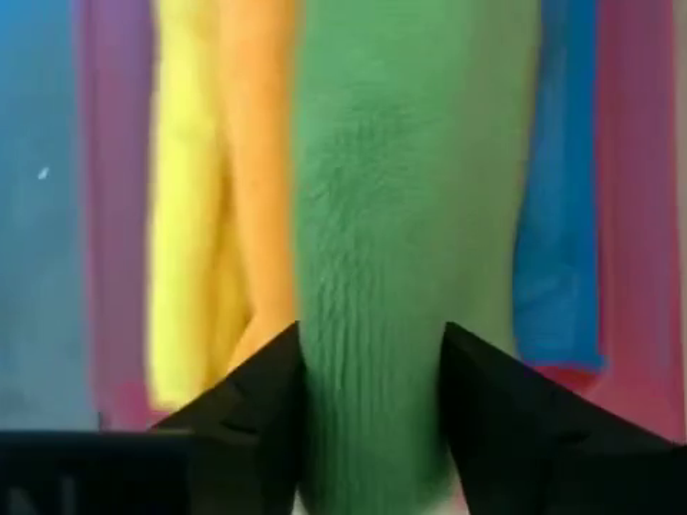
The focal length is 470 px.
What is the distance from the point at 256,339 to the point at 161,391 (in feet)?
0.18

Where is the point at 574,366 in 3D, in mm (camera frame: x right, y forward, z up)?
(75, 152, -36)

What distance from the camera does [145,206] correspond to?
182 millimetres

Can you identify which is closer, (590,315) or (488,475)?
(488,475)

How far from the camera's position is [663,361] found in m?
0.15

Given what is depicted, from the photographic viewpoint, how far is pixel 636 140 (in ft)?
0.49

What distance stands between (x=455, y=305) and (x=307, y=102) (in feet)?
0.18

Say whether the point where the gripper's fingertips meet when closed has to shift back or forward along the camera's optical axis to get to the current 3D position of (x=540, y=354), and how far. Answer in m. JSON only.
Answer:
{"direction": "forward", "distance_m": 0.044}

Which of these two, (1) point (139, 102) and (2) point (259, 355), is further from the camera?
(1) point (139, 102)

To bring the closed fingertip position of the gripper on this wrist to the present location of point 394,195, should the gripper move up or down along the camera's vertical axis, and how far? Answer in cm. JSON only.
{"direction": "up", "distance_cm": 3.2}

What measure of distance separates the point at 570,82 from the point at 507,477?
133 millimetres

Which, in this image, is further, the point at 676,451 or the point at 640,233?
the point at 640,233

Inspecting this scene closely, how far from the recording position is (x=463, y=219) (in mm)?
107

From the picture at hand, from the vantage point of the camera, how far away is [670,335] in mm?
147

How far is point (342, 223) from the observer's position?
0.289 feet

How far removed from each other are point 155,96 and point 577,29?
0.15m

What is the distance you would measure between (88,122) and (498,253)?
0.16m

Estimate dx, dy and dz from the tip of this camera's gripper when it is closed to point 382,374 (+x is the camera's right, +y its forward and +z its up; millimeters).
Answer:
(-1, -26, -1)

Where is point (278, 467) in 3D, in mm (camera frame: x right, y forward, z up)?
(-9, 65, -30)

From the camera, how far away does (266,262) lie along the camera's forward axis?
0.14 m

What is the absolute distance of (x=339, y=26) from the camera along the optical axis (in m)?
0.10

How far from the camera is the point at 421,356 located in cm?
8.7

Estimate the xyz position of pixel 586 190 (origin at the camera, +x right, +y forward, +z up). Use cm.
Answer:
(7.9, 15.2, 2.2)

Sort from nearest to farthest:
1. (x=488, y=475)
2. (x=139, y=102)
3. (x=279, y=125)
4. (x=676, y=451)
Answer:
1. (x=676, y=451)
2. (x=488, y=475)
3. (x=279, y=125)
4. (x=139, y=102)

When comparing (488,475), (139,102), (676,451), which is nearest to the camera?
(676,451)

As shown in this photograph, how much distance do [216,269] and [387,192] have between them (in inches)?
3.83

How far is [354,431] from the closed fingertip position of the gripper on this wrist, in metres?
0.03
